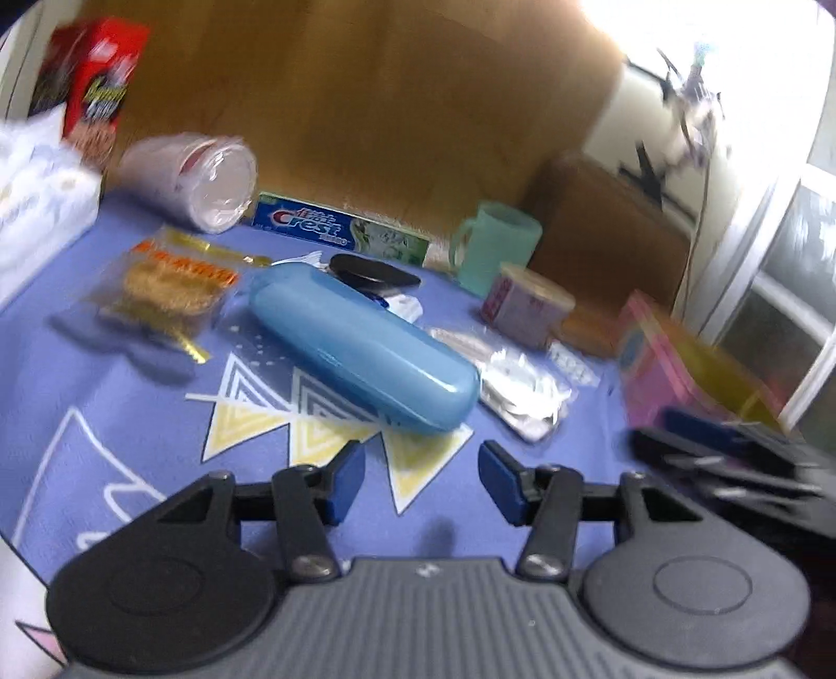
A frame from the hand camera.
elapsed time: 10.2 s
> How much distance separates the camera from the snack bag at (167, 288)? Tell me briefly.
Roughly 17.2cm from the viewpoint.
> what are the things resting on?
a blue patterned cloth
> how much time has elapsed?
10.2 s
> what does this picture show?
a gripper's view of assorted household items and packages spread out on a table.
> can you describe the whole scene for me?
a gripper with two dark fingers is pointed at a cluttered table with a patterned blue cover. there's a long blue case in the middle, with a crest box, a green mug, a wrapped snack and other small items around it. a wooden panel stands behind them, and bright light comes in at the upper right.
